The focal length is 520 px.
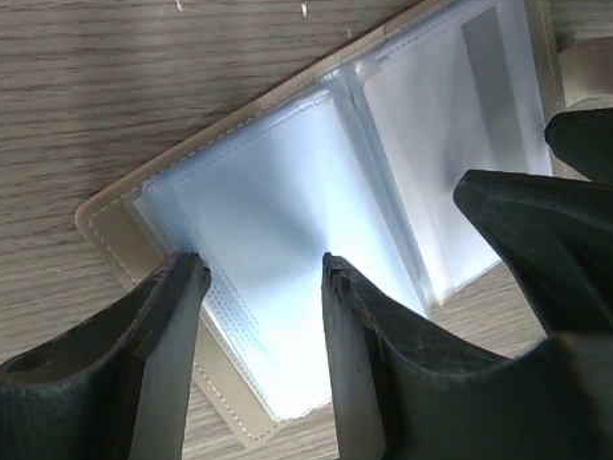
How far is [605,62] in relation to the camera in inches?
6.86

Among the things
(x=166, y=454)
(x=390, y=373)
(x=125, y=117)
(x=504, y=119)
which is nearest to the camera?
(x=390, y=373)

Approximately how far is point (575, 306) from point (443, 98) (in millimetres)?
70

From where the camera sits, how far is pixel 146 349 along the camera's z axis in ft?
0.274

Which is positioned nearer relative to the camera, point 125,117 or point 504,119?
point 125,117

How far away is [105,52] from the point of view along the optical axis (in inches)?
4.80

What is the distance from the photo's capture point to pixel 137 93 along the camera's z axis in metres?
0.129

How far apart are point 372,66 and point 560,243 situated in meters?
0.069

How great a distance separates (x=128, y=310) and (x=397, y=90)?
0.330 ft

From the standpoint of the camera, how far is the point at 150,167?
0.450ft

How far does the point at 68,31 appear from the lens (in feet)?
0.383

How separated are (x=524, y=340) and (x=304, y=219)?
13.9 cm

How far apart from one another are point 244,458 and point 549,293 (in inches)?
4.76

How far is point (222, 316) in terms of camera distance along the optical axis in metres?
0.160

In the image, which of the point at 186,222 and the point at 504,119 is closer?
the point at 186,222

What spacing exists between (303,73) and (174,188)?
4.8cm

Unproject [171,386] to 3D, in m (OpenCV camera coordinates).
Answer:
(-0.027, 0.032, 0.105)

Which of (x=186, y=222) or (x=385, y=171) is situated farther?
(x=385, y=171)

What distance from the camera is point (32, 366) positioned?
0.069 metres

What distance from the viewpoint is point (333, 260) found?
0.456 feet

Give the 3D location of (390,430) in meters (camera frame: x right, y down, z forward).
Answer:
(0.011, 0.027, 0.072)

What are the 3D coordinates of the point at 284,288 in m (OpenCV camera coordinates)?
(-0.007, 0.018, 0.164)

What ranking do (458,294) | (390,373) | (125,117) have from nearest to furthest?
(390,373)
(125,117)
(458,294)
